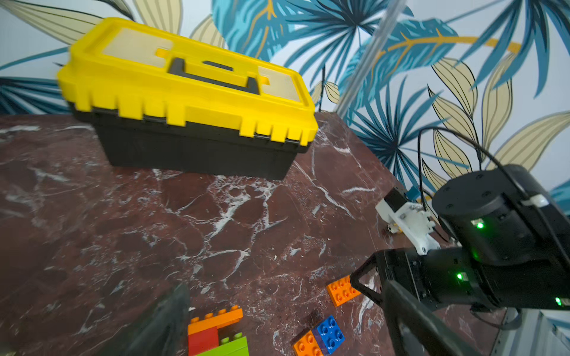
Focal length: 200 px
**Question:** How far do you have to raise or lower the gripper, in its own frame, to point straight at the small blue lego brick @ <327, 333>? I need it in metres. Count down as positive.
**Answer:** 0.214

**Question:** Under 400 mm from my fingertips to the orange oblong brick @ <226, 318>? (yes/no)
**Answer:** yes

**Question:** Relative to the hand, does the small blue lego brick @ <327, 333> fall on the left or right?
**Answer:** right

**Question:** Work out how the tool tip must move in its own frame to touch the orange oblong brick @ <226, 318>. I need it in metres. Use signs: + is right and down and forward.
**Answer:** (-0.071, 0.170, 0.085)

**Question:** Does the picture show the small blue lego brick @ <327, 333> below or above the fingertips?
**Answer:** below

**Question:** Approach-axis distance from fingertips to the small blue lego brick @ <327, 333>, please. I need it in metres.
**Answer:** 0.092

